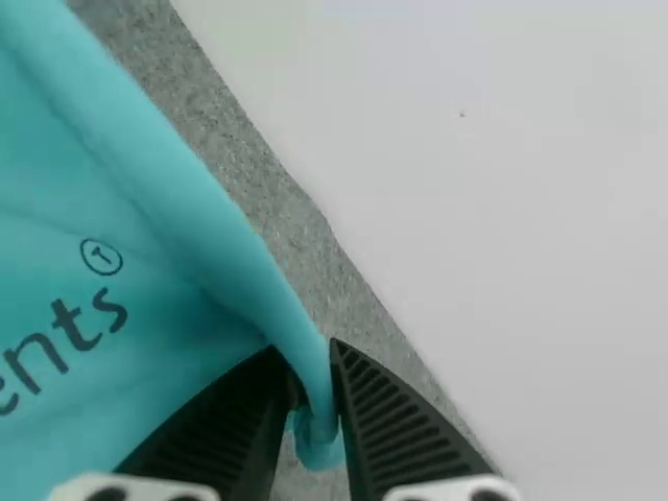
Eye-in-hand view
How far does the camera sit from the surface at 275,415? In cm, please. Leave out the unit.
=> 10.2
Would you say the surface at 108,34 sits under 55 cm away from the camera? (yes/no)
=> Yes
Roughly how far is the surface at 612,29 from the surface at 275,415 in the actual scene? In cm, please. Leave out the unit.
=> 25.5
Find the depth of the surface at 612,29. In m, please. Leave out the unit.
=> 0.241
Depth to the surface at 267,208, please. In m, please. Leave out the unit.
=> 0.321
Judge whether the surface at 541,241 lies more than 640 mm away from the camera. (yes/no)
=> No
